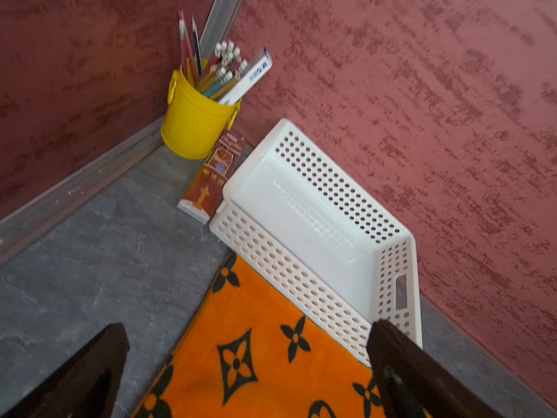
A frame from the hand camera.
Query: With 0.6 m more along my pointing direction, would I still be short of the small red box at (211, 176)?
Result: no
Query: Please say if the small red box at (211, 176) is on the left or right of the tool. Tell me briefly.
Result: I'm going with left.
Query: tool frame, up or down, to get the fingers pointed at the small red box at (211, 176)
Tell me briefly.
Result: It's down.
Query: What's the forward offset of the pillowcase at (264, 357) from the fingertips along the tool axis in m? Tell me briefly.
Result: 0.132 m forward.
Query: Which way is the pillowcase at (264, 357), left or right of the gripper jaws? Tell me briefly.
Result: The pillowcase at (264, 357)? right.
